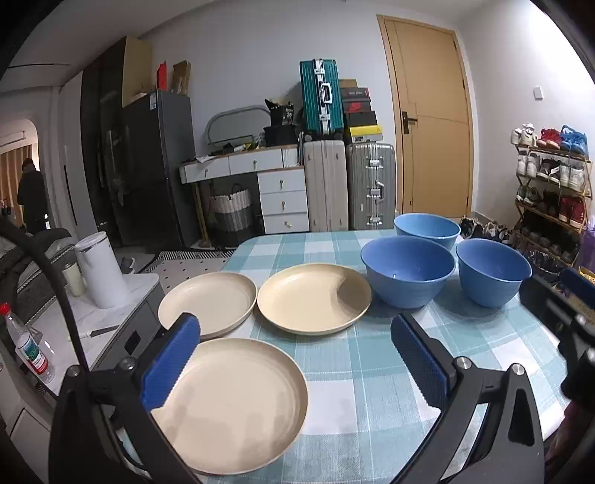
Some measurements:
From the viewpoint of this photo, pixel (412,130) is 1.75 m away.
Between pixel (446,241) and pixel (434,102), the one that comes first in depth is pixel (446,241).
Looking through the camera, pixel (401,111) is about 1.68 m away.
Pixel (118,123) has a depth from the camera of 1.40 m.
